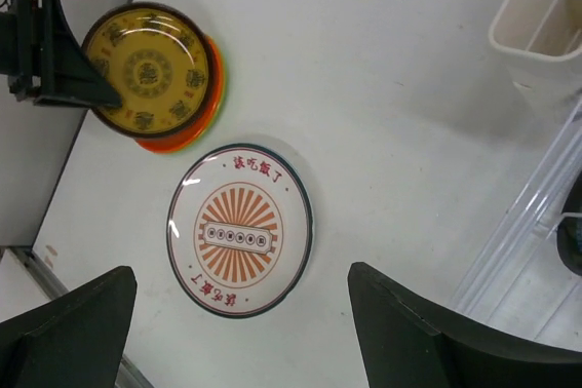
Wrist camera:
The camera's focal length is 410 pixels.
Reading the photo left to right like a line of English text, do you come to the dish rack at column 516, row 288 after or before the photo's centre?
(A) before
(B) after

(B)

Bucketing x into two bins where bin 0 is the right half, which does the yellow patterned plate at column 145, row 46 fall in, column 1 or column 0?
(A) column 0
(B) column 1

(B)

